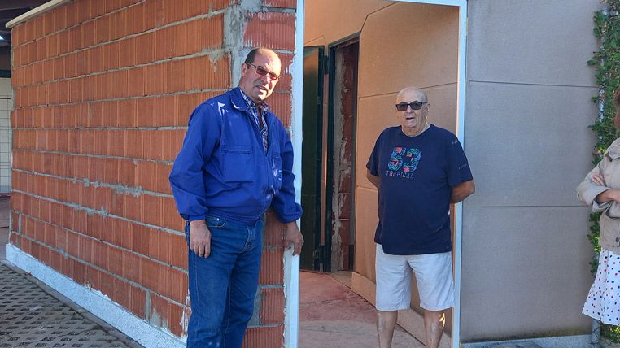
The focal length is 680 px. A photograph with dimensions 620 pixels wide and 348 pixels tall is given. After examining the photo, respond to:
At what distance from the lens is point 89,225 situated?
5.73m

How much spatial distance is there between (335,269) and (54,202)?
2906 mm

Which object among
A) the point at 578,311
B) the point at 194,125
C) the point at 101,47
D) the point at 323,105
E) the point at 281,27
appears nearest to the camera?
the point at 194,125

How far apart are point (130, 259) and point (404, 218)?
216 cm

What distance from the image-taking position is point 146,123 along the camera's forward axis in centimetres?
485

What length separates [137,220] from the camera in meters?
4.91

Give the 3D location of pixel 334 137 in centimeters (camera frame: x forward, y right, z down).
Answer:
(709, 26, -38)

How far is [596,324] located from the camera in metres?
4.74

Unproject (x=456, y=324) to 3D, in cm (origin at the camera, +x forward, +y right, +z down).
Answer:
(443, 97, 100)

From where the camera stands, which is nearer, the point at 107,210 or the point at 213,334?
the point at 213,334

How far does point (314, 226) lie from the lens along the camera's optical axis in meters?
7.12

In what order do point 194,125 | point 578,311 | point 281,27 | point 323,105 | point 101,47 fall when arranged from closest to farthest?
1. point 194,125
2. point 281,27
3. point 578,311
4. point 101,47
5. point 323,105

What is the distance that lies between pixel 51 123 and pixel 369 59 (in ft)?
10.3

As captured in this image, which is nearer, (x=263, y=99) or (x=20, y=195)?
(x=263, y=99)

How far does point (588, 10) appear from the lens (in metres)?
4.64

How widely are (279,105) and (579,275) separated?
8.07 ft

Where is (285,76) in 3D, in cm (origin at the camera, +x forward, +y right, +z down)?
(394, -14, -56)

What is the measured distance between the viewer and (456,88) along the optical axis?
14.9 feet

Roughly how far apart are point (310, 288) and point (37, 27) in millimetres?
3783

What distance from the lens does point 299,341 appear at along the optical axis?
16.4ft

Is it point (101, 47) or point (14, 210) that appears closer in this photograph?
point (101, 47)

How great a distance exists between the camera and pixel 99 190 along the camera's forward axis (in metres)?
5.53

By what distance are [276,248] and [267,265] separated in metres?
0.11
